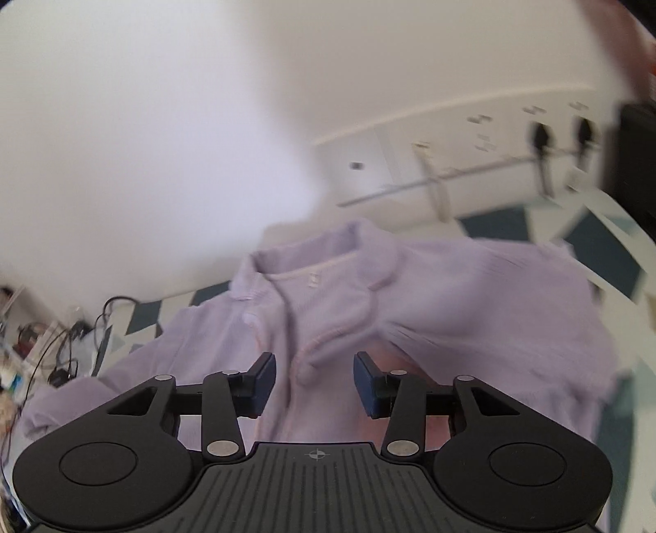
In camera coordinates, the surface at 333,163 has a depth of 342 mm.
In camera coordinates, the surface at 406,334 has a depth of 236 mm.
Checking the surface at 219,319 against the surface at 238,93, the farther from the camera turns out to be the surface at 219,319.
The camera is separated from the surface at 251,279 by 385 mm.
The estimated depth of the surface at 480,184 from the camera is 324 mm.
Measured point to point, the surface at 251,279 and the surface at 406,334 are 217 mm apart.
